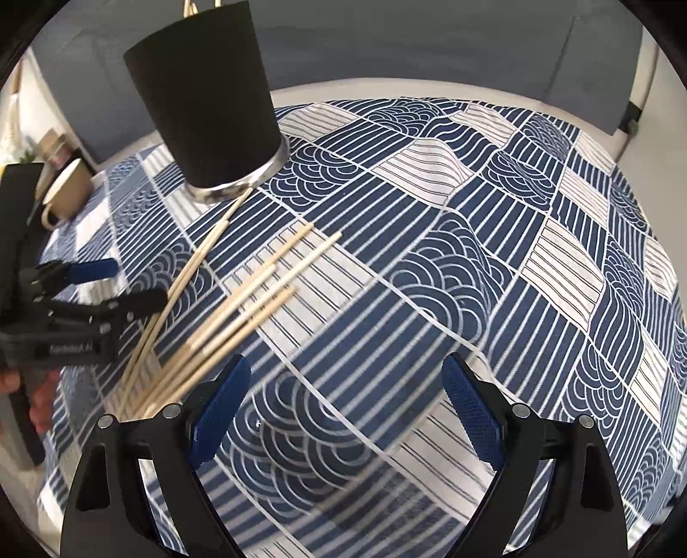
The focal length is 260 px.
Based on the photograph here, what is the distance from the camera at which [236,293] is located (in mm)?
161

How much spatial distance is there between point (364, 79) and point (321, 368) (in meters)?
0.392

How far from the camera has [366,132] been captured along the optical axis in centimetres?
23.9

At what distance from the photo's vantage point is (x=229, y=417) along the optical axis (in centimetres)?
8.4

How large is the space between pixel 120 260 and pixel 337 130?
0.262m

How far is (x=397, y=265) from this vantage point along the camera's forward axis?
0.164 meters

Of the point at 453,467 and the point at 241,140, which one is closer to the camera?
the point at 453,467

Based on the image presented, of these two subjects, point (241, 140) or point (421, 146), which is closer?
point (241, 140)

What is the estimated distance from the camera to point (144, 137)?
335 millimetres

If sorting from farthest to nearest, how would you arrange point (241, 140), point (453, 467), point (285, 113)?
point (285, 113), point (241, 140), point (453, 467)

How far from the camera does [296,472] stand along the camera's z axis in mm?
112

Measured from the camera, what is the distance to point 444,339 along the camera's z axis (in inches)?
5.51

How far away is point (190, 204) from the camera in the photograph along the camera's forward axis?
212 mm

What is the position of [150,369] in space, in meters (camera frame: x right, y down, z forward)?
(-0.134, 0.059, 0.143)

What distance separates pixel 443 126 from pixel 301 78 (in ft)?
0.744

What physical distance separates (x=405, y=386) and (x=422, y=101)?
317 millimetres

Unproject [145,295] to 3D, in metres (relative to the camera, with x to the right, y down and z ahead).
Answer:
(-0.128, 0.006, 0.137)

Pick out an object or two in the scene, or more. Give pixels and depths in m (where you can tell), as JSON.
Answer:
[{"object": "tan mug", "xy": [65, 193]}, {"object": "wooden chopsticks", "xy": [241, 296], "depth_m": 0.159}, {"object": "blue-and-white patterned cloth", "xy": [430, 241], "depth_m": 0.170}]
